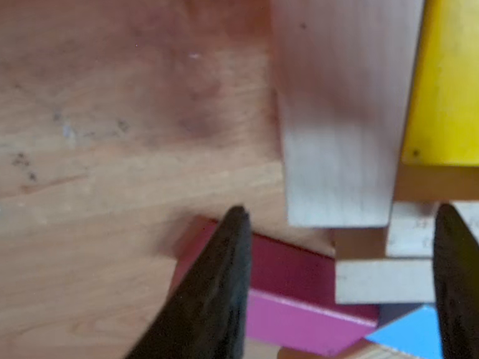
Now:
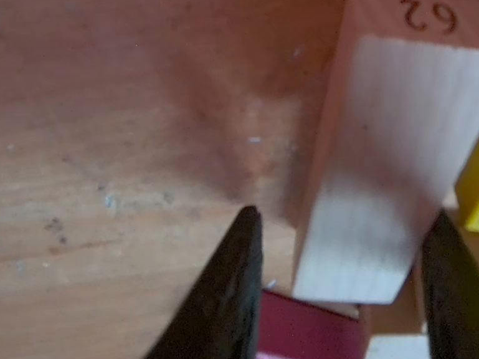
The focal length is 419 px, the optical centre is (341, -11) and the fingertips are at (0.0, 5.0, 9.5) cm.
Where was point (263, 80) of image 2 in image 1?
out of view
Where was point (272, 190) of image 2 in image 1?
[223, 112]
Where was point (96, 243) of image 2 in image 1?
[64, 179]
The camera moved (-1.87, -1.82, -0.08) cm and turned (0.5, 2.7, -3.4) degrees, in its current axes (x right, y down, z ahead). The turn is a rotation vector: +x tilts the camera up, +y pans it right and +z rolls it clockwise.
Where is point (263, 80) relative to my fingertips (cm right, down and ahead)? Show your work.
Same point in image 1: out of view, so can't triangulate
Estimated depth ≈ 8.1 cm
Right of the camera ≈ -1.5 cm
Down from the camera ≈ 1.6 cm
Offset = (right, down, depth) − fingertips = (-1.5, 1.6, 8.1) − (0.0, 5.0, 9.5) = (-1.5, -3.4, -1.4) cm
Would the fingertips close on that exact spot? no
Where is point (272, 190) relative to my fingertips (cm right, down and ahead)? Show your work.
Same point in image 1: (223, 112)
Lens distortion: small
Corrected for the turn = (223, 112) rotated by (-0.5, -2.7, 3.4) degrees = (194, 110)
Parallax in y = 110 − 190 = -80 px
Pixels from centre = 110 − (-11) = 121 px
Depth = (focal length × move down − pixels from centre × move ahead) ÷ parallax = (419 × (-1.82) − 121 × (-0.08)) ÷ (-80) = (-762.58 − (-9.68)) ÷ (-80) = -752.9 ÷ (-80) = 9.4 cm
Right of the camera ≈ -1.6 cm
Down from the camera ≈ 4.2 cm
Offset = (right, down, depth) − fingertips = (-1.6, 4.2, 9.4) − (0.0, 5.0, 9.5) = (-1.6, -0.8, -0.1) cm
Would the fingertips close on that exact spot? yes
